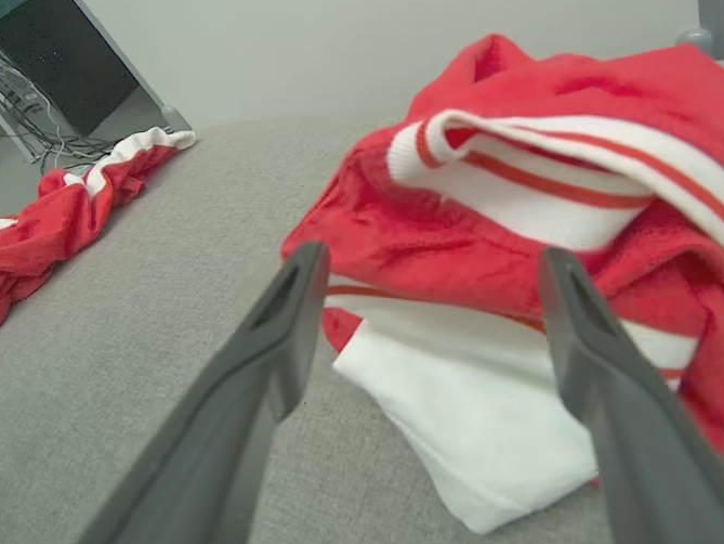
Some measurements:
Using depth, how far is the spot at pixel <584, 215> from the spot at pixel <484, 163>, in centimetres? 2.6 centimetres
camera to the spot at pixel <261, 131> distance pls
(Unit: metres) 0.512 metres
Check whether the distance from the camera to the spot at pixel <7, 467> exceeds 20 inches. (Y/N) N
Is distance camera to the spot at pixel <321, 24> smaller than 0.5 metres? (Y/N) N
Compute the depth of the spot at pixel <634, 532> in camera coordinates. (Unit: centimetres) 6.2 centimetres
